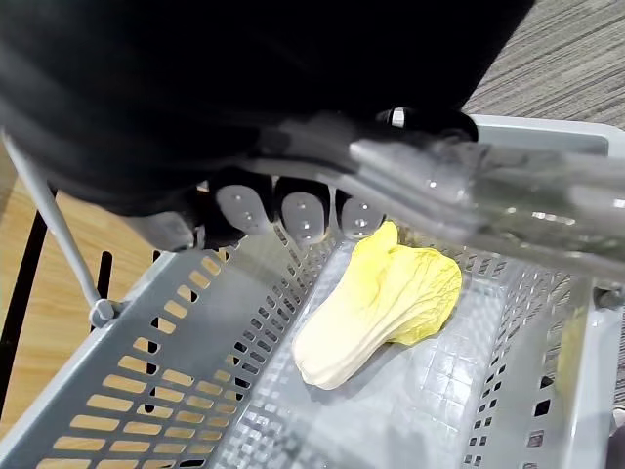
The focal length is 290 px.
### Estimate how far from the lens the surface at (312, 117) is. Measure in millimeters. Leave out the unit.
62

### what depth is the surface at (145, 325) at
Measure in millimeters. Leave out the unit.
203

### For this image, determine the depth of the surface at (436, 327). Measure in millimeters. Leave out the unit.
298

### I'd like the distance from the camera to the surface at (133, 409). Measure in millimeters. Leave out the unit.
213

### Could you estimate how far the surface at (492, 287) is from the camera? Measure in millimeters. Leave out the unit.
304

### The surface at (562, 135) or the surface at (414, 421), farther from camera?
surface at (414, 421)

